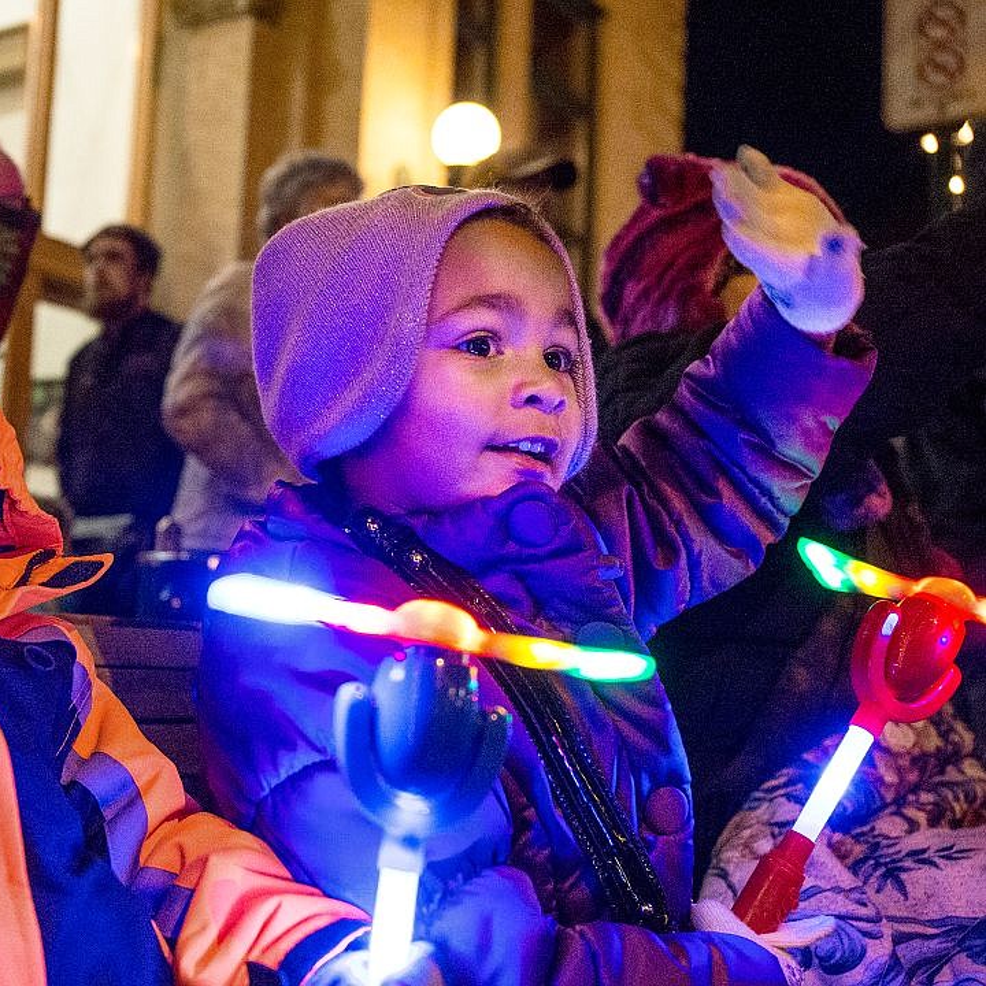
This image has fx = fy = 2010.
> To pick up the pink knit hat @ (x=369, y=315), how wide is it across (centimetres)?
19.9 centimeters.
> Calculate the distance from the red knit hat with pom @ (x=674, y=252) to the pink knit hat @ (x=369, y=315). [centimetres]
46.9 centimeters.
